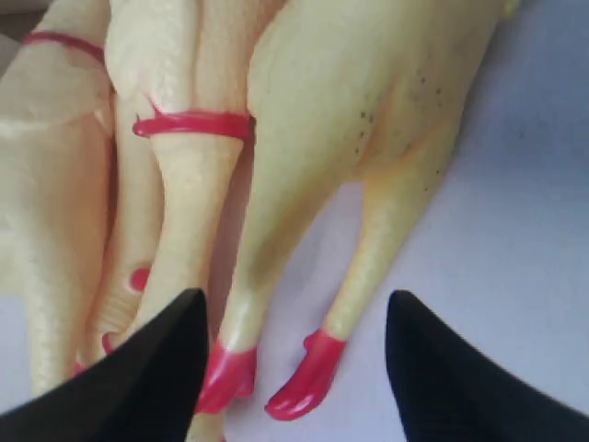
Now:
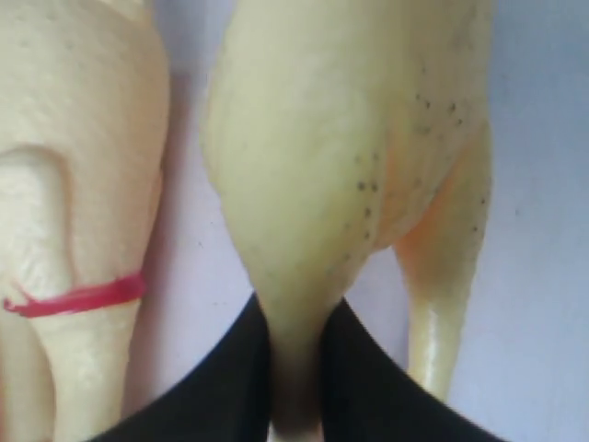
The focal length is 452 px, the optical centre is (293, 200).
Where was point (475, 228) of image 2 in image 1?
moved
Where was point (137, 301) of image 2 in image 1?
[240, 143]
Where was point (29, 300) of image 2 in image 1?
[157, 113]
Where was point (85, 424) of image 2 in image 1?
[186, 232]
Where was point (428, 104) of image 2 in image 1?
moved
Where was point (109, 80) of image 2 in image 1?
out of view
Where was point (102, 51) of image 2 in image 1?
out of view
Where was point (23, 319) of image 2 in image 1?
[139, 153]
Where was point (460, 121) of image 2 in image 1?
moved
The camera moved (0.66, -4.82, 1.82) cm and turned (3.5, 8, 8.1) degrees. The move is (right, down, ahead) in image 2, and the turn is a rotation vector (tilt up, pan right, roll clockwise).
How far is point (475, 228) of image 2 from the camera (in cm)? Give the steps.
In image 1: it moved, so can't triangulate
Estimated depth ~ 13.4 cm
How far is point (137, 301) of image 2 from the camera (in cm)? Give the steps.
In image 1: (240, 143)
Lens distortion: small
Without the rotation = (240, 143) rotated by (-3.5, -8, -8.1) degrees = (169, 182)
Shift in y = 182 - 301 = -119 px
Pixels from centre = 182 - 200 = -18 px
Depth = (focal length * move down - pixels from centre * move ahead) / shift = (452 * (-4.82) - (-18) * 1.82) / (-119) = (-2178.64 - (-32.76)) / (-119) = -2145.88 / (-119) = 18.0 cm
